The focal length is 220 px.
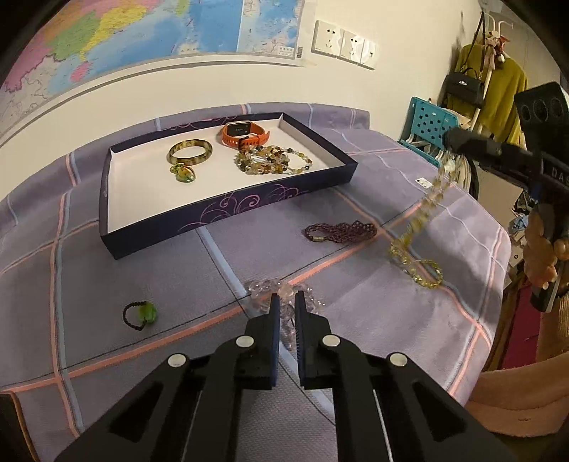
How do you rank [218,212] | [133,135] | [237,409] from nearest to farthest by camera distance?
1. [237,409]
2. [218,212]
3. [133,135]

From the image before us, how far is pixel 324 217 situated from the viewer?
0.735 ft

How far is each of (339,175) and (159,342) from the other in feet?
0.842

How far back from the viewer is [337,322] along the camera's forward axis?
0.148 metres

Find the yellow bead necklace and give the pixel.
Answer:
(420, 227)

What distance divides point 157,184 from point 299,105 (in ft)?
1.207

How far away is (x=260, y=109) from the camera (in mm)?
372

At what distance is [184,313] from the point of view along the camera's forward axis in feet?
0.445

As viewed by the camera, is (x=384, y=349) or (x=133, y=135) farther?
(x=133, y=135)

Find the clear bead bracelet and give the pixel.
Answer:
[263, 286]

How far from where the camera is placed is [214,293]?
0.150 m

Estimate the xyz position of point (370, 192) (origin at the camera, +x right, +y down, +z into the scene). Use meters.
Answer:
(0.117, -0.072, 0.274)

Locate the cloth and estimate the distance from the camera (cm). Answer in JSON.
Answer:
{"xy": [178, 249], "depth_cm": 17.1}

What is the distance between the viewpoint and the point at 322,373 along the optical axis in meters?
0.067

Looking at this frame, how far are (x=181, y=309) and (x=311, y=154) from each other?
0.918ft

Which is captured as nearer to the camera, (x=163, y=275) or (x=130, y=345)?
(x=130, y=345)

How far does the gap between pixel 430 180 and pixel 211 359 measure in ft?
1.535

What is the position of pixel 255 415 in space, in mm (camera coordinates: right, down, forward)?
(-17, 100, 99)

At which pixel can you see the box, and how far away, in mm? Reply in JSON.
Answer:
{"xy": [228, 210], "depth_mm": 196}

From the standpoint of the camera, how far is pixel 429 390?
0.152ft

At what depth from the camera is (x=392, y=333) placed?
145mm
